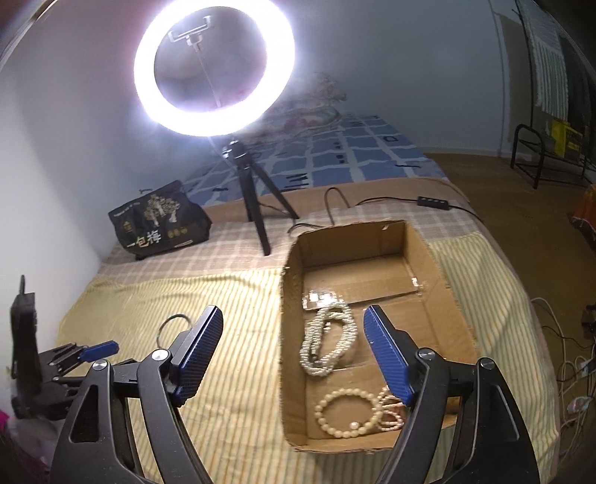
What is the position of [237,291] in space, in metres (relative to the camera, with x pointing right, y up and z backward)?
(-0.085, -0.067, -0.341)

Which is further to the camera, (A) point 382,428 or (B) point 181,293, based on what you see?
(B) point 181,293

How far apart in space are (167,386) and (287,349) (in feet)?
0.516

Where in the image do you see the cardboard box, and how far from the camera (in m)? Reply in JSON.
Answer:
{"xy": [289, 376], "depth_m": 0.186}

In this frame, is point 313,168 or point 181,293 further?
point 313,168

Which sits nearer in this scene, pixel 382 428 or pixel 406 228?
pixel 382 428

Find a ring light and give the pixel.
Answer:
(214, 67)

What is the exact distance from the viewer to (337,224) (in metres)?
0.418

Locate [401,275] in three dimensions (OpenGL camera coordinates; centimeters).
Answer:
(14.9, -3.8, -28.9)

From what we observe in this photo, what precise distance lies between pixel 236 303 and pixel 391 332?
273mm

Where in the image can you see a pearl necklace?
(328, 344)

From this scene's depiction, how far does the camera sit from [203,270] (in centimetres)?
40.0

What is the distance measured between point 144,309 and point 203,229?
0.213 m

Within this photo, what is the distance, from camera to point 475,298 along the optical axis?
0.226 metres

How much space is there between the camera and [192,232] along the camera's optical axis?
18.02 inches

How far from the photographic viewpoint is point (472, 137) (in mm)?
1211

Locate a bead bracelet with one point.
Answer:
(346,411)

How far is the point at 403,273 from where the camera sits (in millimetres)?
290

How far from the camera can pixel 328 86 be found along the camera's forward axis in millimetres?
829

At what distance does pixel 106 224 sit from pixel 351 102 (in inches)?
59.23

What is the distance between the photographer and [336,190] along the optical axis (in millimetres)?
513
